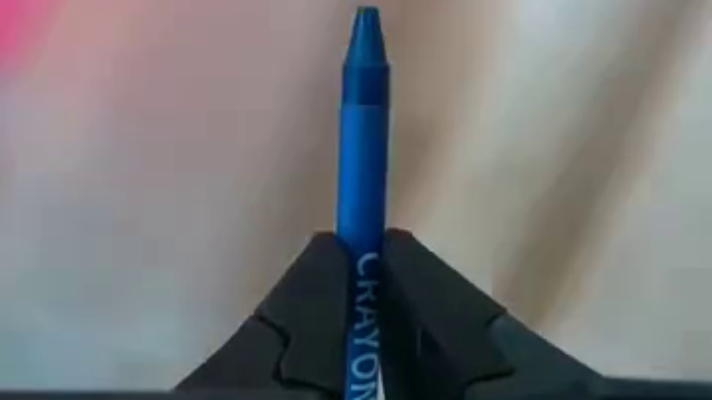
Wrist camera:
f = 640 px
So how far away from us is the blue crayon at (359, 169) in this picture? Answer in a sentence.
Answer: The blue crayon at (359, 169) lies at roughly 97 millimeters from the camera.
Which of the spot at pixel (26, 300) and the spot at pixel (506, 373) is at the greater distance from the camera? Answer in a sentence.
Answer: Of the two, the spot at pixel (26, 300) and the spot at pixel (506, 373), the farther is the spot at pixel (26, 300).
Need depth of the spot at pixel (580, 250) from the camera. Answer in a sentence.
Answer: The z-distance from the camera to the spot at pixel (580, 250) is 166 millimeters.
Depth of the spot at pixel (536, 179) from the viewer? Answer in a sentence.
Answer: From the viewpoint of this photo, the spot at pixel (536, 179) is 166 millimeters away.
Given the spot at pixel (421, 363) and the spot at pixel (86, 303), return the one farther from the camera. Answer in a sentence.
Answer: Between the spot at pixel (421, 363) and the spot at pixel (86, 303), the one lying at greater depth is the spot at pixel (86, 303).
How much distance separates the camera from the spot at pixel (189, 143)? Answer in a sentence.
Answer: The camera depth at the spot at pixel (189, 143) is 169 millimeters.
